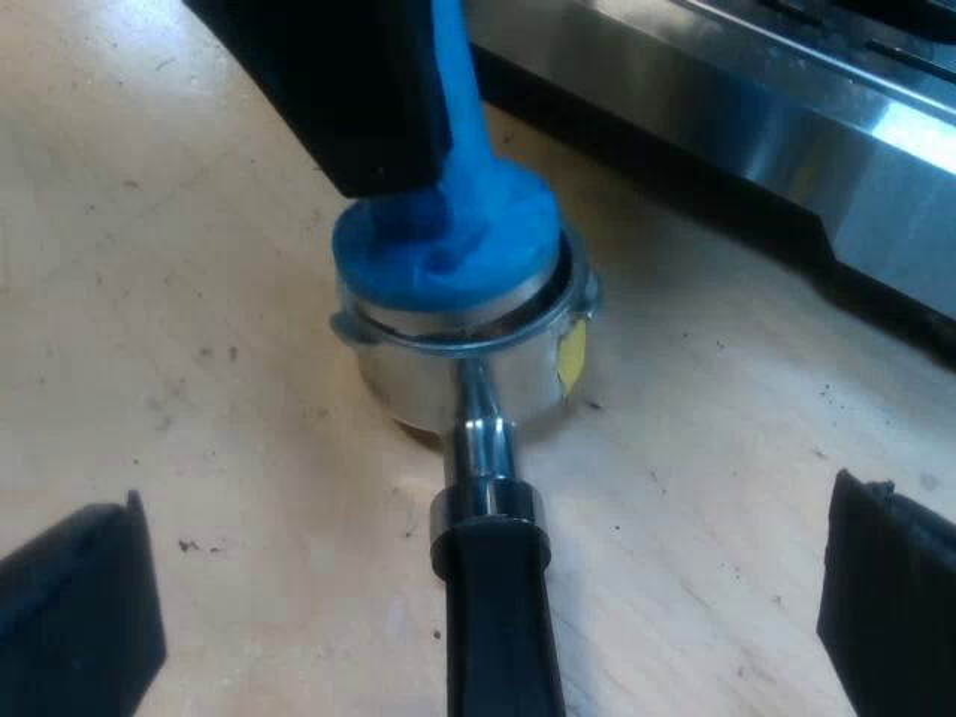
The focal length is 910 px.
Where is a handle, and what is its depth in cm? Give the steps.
Pixel: (489, 560)
Edge pixels: (447, 624), (548, 615)
Size in pixels = √((548 − 447)² + (624 − 615)²) = 101 px
Real size ≈ 2.0 cm
Depth = focal length × real size ÷ size in pixels = 910 × 2.0 ÷ 101 = 18.0 cm
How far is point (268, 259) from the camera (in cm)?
26.8
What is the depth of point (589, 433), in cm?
23.4
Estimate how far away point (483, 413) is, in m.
0.208
